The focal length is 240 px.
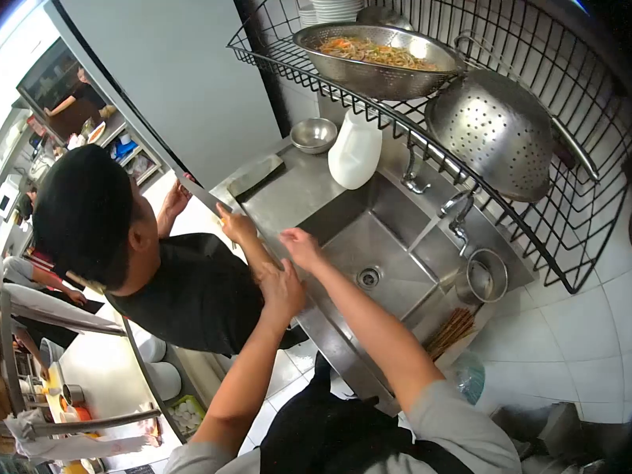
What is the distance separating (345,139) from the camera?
637mm

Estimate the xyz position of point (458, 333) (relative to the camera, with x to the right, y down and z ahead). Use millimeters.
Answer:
(398, 257, 547)

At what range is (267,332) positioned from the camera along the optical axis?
1.285 ft

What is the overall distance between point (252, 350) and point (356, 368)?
1.120 ft

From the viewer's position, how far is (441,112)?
11.47 inches

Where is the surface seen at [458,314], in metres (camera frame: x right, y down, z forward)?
(0.415, 0.214, 0.581)

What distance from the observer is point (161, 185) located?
171.2 cm

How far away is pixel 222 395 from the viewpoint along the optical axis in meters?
0.32

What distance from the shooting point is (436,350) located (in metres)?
0.53

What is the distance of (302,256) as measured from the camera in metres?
0.51

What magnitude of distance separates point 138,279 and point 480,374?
1.14 meters

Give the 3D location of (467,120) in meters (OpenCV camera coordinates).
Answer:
(0.190, -0.146, 0.231)

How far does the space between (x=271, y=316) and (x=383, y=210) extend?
739 mm

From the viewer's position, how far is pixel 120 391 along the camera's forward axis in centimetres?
51.9

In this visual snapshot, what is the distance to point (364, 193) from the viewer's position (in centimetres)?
102.1

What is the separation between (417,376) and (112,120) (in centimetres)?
256.7
